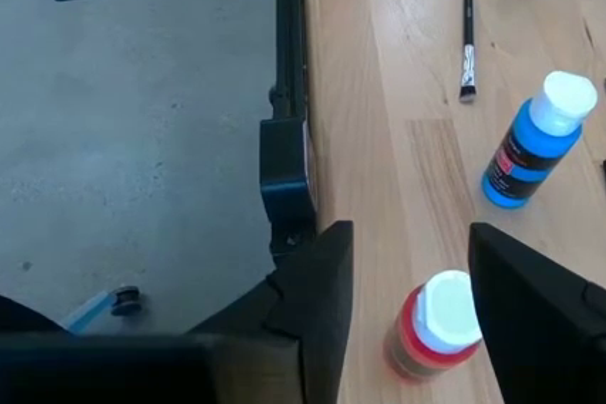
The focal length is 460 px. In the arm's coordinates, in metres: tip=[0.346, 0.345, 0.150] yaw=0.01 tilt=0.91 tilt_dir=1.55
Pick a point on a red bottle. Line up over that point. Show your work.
Red bottle: at (438, 323)
Where the gripper would land: (388, 343)
Offset right in the picture ≈ 0.014 m
Offset up in the picture ≈ -0.005 m, ignoring height (the point only appears above the landing spot because of the viewpoint)
Picture right, in the arm's axes = (cos(yaw), sin(yaw)) = (cos(0.01), sin(0.01)) = (1.000, 0.010)
Picture up, in the arm's axes = (-sin(yaw), cos(yaw)) = (-0.010, 1.000)
Move = offset right × picture right + offset up × picture up = 0.014 × (1.000, 0.010) + (-0.005) × (-0.010, 1.000) = (0.014, -0.005) m
New position = tip + move = (0.346, 0.345) + (0.014, -0.005) = (0.360, 0.340) m
Distance to move = √(0.014² + (-0.005)²) = 0.015 m
Already lined up (within 0.02 m)? 0.015 < 0.02, so yes
